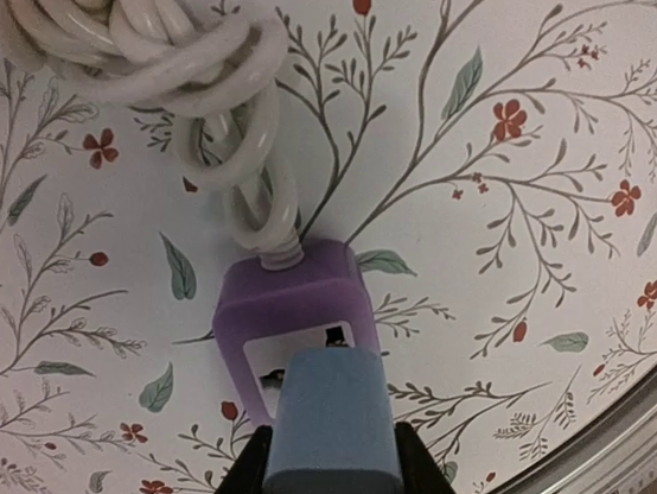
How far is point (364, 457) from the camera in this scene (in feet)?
0.220

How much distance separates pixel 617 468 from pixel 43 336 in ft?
1.223

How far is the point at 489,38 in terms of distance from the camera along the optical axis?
0.400 ft

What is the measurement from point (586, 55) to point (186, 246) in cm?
17.0

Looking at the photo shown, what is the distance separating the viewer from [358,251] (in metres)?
0.145

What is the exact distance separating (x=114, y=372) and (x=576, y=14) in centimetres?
24.2

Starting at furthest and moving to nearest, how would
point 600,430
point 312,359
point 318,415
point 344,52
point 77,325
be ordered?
1. point 600,430
2. point 77,325
3. point 344,52
4. point 312,359
5. point 318,415

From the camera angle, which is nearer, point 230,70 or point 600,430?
point 230,70

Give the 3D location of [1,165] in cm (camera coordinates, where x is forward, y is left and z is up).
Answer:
(12.1, 12.9, 3.1)

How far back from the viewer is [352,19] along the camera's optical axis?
4.62 inches

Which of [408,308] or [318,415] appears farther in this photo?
[408,308]

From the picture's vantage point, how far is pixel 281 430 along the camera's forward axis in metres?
0.077

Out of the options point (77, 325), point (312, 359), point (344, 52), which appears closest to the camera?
point (312, 359)

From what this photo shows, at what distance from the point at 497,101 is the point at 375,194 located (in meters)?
0.056

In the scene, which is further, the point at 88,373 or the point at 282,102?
the point at 88,373

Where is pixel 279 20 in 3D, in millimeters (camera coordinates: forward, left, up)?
(116, 16, 72)

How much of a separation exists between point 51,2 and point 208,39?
1.81 inches

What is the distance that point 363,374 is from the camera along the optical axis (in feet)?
0.307

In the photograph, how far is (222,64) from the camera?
0.295ft

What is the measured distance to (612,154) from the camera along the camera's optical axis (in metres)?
0.139

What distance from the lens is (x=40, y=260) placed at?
136 mm

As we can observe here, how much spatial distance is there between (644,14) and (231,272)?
204 millimetres

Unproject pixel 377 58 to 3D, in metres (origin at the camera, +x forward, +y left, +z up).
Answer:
(0.122, -0.016, 0.062)
